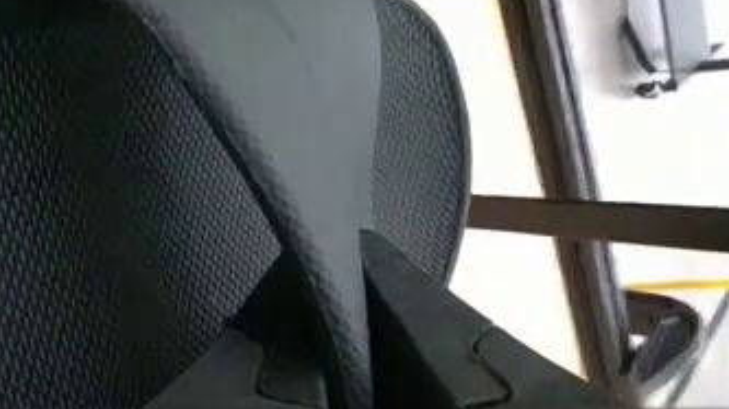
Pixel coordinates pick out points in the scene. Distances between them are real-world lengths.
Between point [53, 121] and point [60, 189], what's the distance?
~1.1 cm

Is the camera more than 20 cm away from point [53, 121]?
no

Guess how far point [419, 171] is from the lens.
~15.5 cm

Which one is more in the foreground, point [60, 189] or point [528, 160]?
point [60, 189]

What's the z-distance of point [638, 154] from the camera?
~281.7 cm

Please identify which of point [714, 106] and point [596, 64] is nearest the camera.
point [596, 64]

